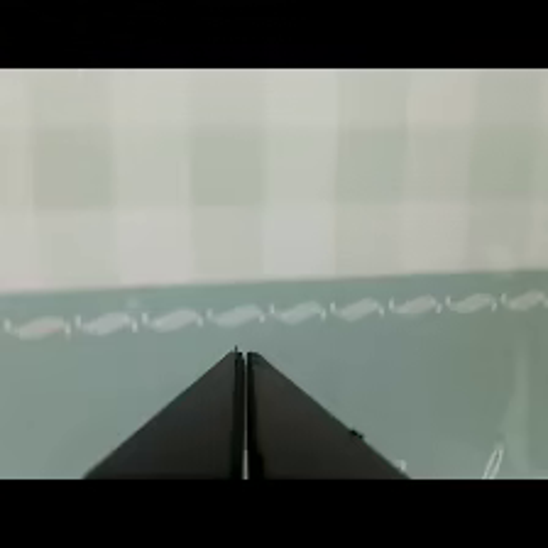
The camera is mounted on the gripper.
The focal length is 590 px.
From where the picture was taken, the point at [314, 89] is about 31.0 centimetres away.
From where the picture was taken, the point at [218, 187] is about 31.1 centimetres away.
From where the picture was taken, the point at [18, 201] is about 29.7 centimetres away.
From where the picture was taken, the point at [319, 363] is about 33.6 centimetres away.
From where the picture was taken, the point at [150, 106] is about 29.9 centimetres away.
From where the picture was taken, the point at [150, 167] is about 30.4 centimetres away.
